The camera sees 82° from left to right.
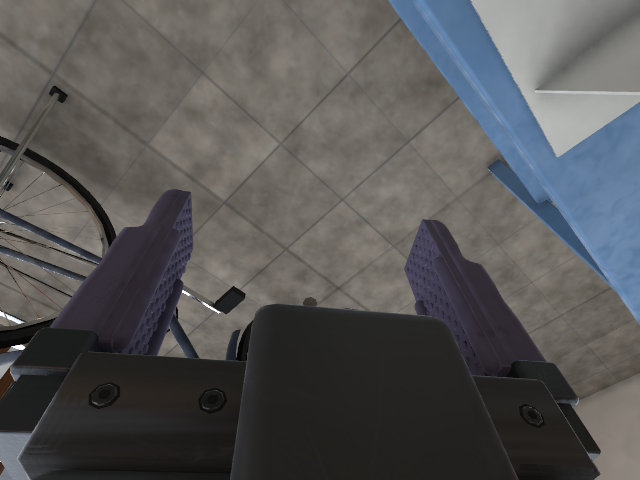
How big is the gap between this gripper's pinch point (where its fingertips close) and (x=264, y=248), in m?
1.289

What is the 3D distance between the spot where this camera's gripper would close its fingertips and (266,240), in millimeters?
1267

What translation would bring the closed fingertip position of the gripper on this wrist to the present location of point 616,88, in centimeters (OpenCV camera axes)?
(23.9, -11.6, 13.1)

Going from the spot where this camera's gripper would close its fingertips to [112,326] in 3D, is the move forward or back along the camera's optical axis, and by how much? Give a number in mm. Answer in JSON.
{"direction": "back", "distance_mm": 72}

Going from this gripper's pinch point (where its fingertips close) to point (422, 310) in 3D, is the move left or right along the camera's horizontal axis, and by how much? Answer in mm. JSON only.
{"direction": "right", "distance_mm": 45}

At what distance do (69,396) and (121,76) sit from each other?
1.241m

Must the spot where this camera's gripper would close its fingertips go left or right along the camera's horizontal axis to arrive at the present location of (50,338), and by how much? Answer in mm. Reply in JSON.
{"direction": "left", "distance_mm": 52}

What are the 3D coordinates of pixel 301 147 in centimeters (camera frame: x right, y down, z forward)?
(-6.1, -30.5, 120.9)

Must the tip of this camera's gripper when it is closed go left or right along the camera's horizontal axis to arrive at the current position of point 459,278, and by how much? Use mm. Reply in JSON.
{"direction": "right", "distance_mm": 53}

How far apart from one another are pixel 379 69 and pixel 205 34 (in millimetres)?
502

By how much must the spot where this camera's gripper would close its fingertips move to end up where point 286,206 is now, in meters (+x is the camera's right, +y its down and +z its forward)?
(-0.116, -0.119, 1.172)

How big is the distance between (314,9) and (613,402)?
2.462 metres

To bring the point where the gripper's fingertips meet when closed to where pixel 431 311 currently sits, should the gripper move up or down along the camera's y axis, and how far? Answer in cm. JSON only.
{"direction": "down", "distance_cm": 3.0}

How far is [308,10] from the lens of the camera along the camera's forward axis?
995mm

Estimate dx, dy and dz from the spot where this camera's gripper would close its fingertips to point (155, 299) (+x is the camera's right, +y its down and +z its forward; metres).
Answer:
(-0.045, 0.021, -0.046)

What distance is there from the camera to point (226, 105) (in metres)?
1.123

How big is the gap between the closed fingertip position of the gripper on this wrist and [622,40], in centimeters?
35.5

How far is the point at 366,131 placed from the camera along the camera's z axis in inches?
46.85

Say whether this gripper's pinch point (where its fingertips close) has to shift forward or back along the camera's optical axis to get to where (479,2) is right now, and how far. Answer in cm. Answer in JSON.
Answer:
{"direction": "forward", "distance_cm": 15.9}

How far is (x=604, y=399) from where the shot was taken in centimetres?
206.3
